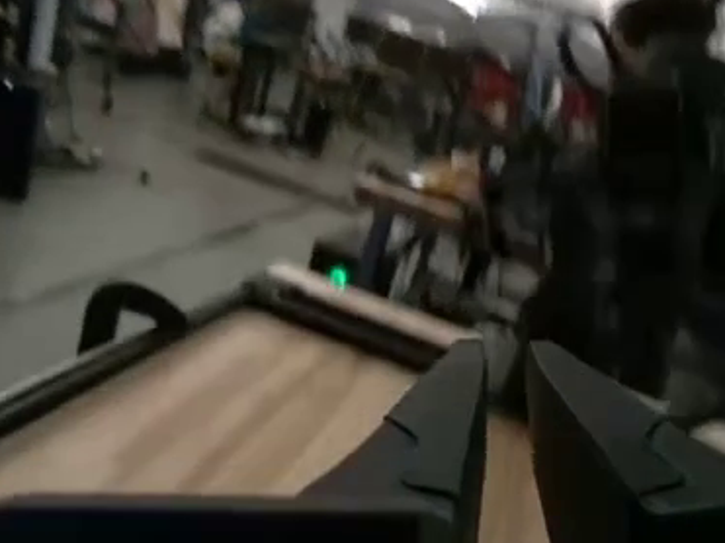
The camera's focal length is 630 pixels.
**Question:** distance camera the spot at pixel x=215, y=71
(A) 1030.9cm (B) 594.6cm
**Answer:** (B)

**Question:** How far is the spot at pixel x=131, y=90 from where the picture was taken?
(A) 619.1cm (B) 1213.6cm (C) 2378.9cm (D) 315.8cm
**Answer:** (A)

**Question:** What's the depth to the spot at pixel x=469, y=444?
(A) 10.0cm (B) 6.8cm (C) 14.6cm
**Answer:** (B)

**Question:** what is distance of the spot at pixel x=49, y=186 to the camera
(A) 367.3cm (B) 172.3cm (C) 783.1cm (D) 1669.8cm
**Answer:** (A)

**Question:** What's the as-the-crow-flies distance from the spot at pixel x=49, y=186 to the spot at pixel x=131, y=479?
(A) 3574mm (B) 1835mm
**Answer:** (A)

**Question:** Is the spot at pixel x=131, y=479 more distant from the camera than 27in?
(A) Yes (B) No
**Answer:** (B)

